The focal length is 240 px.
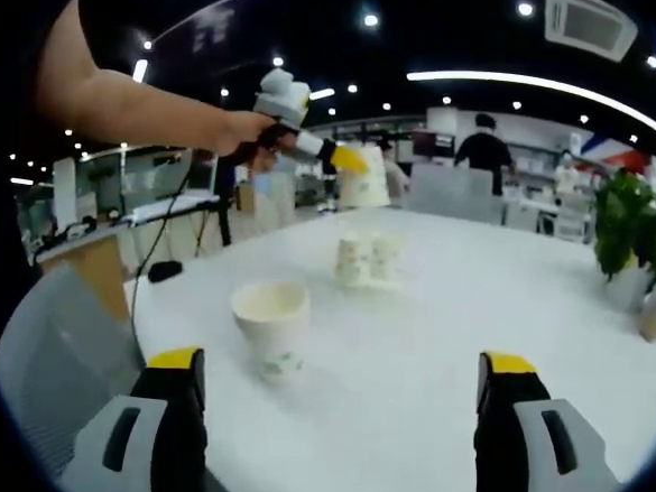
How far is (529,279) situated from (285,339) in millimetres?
538

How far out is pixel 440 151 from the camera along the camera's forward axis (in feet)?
8.811

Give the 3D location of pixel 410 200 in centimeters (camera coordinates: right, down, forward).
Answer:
(43.5, -24.3, 118.4)

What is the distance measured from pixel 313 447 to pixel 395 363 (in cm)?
13.7

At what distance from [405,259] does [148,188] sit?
241.02 inches

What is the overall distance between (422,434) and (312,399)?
0.112 meters

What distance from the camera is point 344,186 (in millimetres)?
328

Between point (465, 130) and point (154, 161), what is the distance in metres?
7.215

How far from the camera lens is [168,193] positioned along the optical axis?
4.850 m

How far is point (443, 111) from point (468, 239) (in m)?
4.942

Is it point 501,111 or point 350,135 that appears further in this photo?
point 350,135

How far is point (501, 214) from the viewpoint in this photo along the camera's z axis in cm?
216.7

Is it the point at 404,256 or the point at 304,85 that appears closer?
the point at 304,85

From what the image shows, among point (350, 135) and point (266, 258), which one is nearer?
point (266, 258)

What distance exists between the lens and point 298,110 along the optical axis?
287 mm

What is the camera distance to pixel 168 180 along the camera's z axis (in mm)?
4820

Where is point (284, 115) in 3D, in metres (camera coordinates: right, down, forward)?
(-0.060, -0.173, 0.280)

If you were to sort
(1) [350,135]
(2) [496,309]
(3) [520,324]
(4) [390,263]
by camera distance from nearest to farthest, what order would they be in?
(3) [520,324] < (2) [496,309] < (4) [390,263] < (1) [350,135]

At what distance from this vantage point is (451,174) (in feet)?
3.376

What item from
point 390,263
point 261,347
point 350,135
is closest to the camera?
point 261,347

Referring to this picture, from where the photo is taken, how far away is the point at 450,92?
3.783m

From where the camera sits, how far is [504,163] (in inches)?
66.83

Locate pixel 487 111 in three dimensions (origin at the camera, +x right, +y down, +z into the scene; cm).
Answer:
(326.3, -282.6, 352.8)
